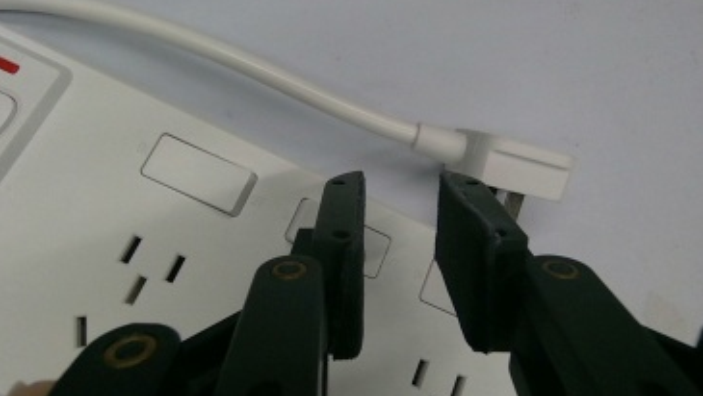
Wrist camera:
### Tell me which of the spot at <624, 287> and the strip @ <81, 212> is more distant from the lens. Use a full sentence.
Between the spot at <624, 287> and the strip @ <81, 212>, the object deeper in the scene is the spot at <624, 287>.

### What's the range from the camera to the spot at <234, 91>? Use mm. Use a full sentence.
Along the camera's viewing axis, the spot at <234, 91> is 153 millimeters out.

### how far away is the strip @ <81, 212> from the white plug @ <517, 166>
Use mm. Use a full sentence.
distance from the white plug @ <517, 166> to the strip @ <81, 212> is roughly 126 millimeters

